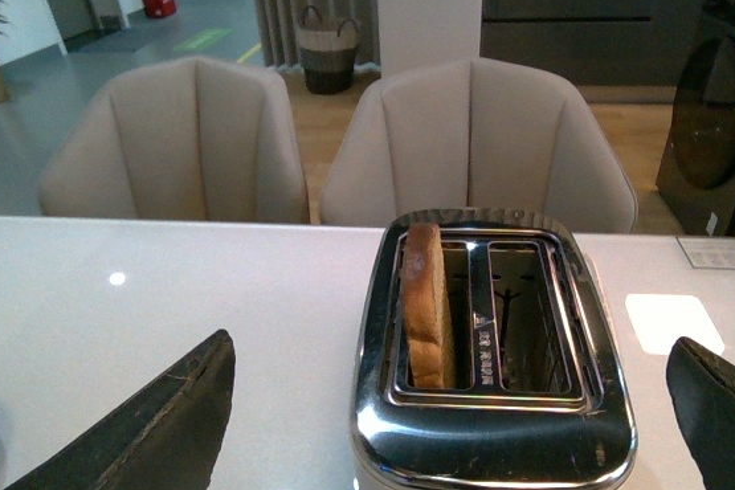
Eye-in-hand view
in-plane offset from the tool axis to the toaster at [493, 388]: Right: 3.9 cm and down: 14.7 cm
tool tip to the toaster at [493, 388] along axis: 13.0 cm
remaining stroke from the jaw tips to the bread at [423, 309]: 16.4 cm
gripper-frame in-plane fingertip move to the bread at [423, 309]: Right: 0.1 cm and down: 11.9 cm
